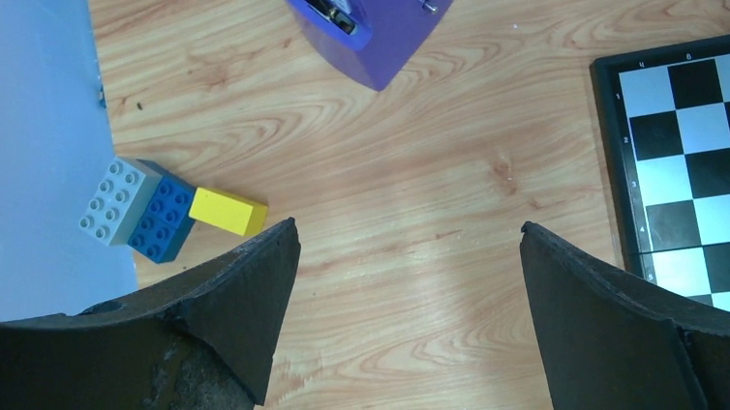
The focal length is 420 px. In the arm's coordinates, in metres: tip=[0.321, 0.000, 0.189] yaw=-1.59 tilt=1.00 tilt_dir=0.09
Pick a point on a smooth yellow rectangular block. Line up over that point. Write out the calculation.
Smooth yellow rectangular block: at (229, 212)
Spot straight below the gripper: (448, 228)
Offset right in the image ≈ -0.165 m
Offset up in the image ≈ 0.011 m
Image right, in the arm's axes = (cos(yaw), sin(yaw)) = (cos(-1.59), sin(-1.59)) = (-0.019, -1.000)
Image up, in the arm's axes = (-sin(yaw), cos(yaw)) = (1.000, -0.019)
Move = offset right * image right + offset up * image up = -0.165 * (-0.019, -1.000) + 0.011 * (1.000, -0.019) = (0.014, 0.165) m
Goal = tip + move = (0.321, 0.000) + (0.014, 0.165) = (0.335, 0.165) m
Distance to move = sqrt(0.014^2 + 0.165^2) = 0.166 m
Lined up before the move (within 0.02 m)? 0.166 >= 0.02, so no
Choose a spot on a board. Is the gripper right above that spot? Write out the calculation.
Board: at (703, 127)
Spot straight below the gripper: (448, 228)
Offset right in the image ≈ 0.179 m
Offset up in the image ≈ 0.071 m
Image right, in the arm's axes = (cos(yaw), sin(yaw)) = (cos(-1.59), sin(-1.59)) = (-0.019, -1.000)
Image up, in the arm's axes = (-sin(yaw), cos(yaw)) = (1.000, -0.019)
Move = offset right * image right + offset up * image up = 0.179 * (-0.019, -1.000) + 0.071 * (1.000, -0.019) = (0.068, -0.180) m
Goal = tip + move = (0.321, 0.000) + (0.068, -0.180) = (0.389, -0.180) m
Distance to move = sqrt(0.068^2 + (-0.180)^2) = 0.192 m
Lined up (within 0.02 m)? 0.192 >= 0.02, so no
